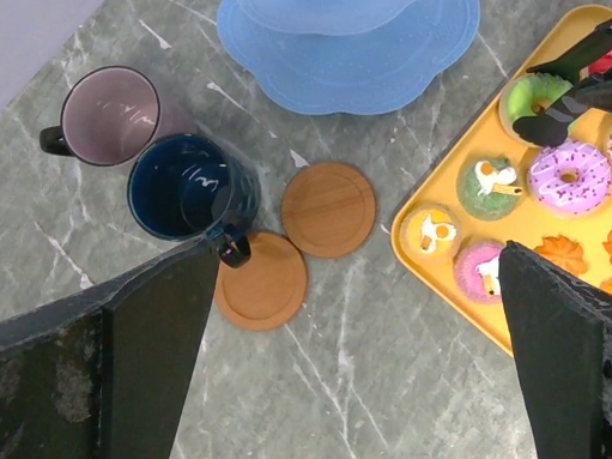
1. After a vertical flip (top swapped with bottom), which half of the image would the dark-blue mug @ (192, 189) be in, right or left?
left
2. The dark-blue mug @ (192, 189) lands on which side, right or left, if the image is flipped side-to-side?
right
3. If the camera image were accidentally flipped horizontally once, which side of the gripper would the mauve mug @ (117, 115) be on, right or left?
right
